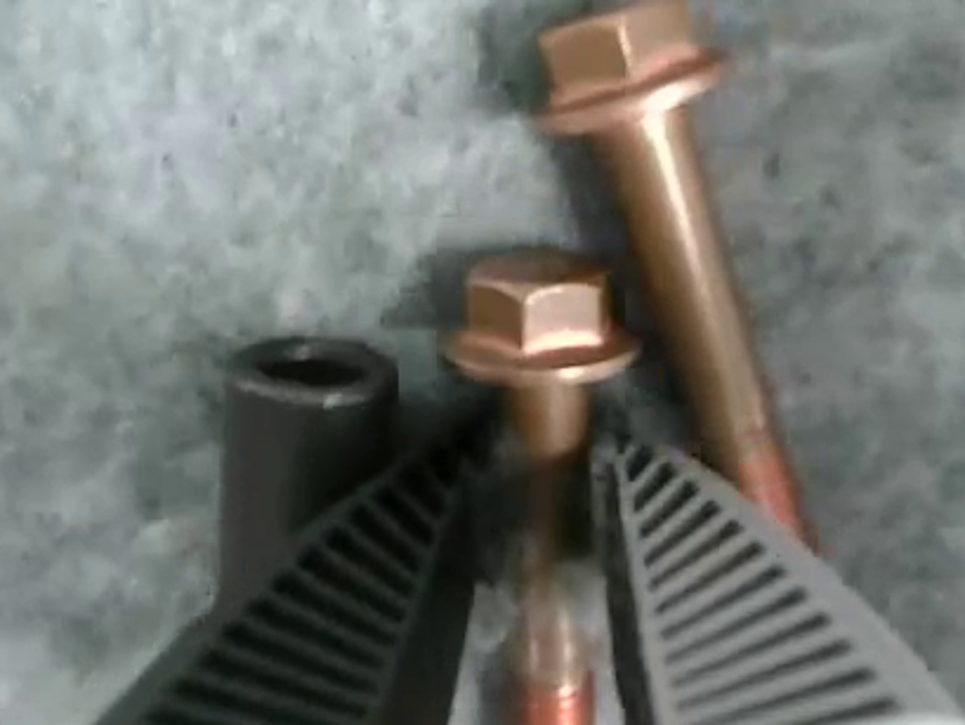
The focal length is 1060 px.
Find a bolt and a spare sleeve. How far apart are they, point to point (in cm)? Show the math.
Bolt: pixel (541, 317), depth ≈ 10.6 cm
Spare sleeve: pixel (296, 433), depth ≈ 10.8 cm
Offset across the image ≈ 2.8 cm
Depth offset = 10.8 - 10.6 = 0.2 cm
Straight-line distance = sqrt(offset across the image^2 + depth offset^2) = sqrt(2.8^2 + 0.2^2) = 2.8 cm
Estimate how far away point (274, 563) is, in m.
0.10
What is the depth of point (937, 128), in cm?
11.3
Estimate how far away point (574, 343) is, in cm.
10.9
